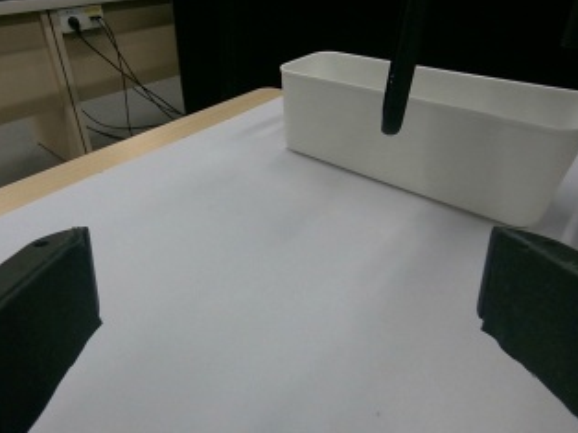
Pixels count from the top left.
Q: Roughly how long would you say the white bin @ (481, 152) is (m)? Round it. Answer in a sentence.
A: A ruler laid along the white bin @ (481, 152) would read about 0.26 metres.
